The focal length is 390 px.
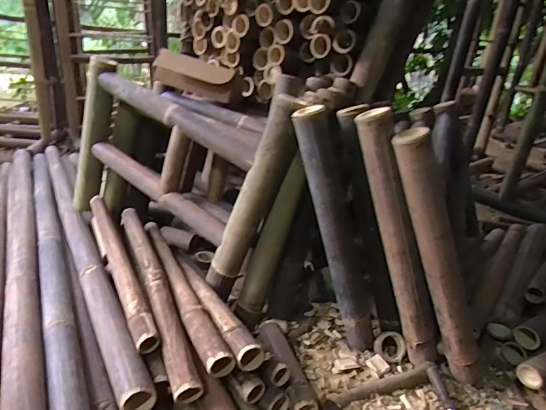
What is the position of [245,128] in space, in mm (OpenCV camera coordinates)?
(-79, -223, 1142)

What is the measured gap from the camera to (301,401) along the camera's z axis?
77.4 centimetres

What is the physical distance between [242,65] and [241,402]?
47.44 inches

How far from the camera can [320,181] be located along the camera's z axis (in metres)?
0.824

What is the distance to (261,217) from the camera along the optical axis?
37.22 inches

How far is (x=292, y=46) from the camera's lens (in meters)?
1.381

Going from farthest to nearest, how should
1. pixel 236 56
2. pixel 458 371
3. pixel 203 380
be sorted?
pixel 236 56, pixel 458 371, pixel 203 380

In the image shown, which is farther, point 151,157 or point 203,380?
point 151,157

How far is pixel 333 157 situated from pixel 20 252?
0.841m

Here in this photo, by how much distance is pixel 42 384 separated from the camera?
0.680 m

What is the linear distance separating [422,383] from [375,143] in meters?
0.557

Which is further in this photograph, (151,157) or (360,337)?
(151,157)

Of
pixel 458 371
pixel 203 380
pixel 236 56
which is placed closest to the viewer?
pixel 203 380

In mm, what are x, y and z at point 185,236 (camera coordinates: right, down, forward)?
(-296, 107, 1333)

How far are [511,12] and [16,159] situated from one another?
231.4cm

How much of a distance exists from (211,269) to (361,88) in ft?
2.491

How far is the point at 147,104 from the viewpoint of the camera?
3.416 feet

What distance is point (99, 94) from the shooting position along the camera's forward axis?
1.160 m

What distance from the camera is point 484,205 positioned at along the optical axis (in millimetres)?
1901

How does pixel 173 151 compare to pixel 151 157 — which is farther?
pixel 151 157

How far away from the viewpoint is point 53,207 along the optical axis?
1331 mm

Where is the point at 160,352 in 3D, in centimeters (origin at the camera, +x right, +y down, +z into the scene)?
(-22.1, 29.0, 77.1)

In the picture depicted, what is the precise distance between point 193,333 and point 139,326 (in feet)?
0.362
